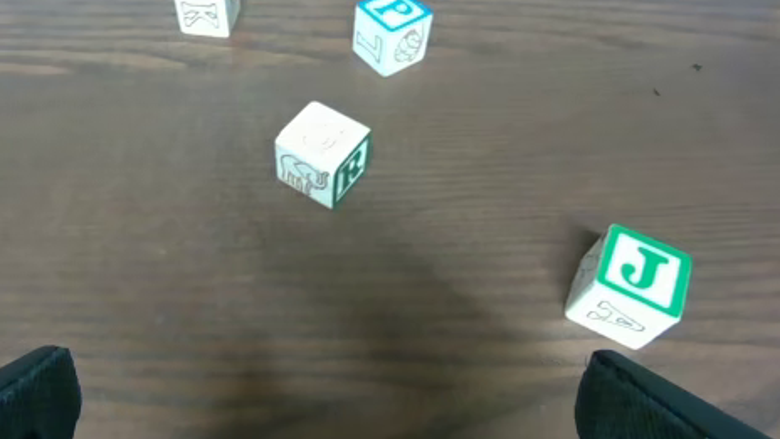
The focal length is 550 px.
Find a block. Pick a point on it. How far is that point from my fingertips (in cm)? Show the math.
Where the fingertips would meet: at (318, 377), depth ~ 9.5 cm
Block: at (631, 281), depth ~ 19.4 cm
Ahead = object depth - fingertip depth = 19.4 - 9.5 = 9.9 cm
Right of the fingertips ~ 11.1 cm
Down from the fingertips ~ 0.1 cm
Straight-line distance = sqrt(ahead**2 + right**2 + down**2) = sqrt(9.9**2 + 11.1**2 + 0.1**2) = 14.9 cm
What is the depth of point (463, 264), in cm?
23.0
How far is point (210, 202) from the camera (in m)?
0.245
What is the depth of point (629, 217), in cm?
24.7
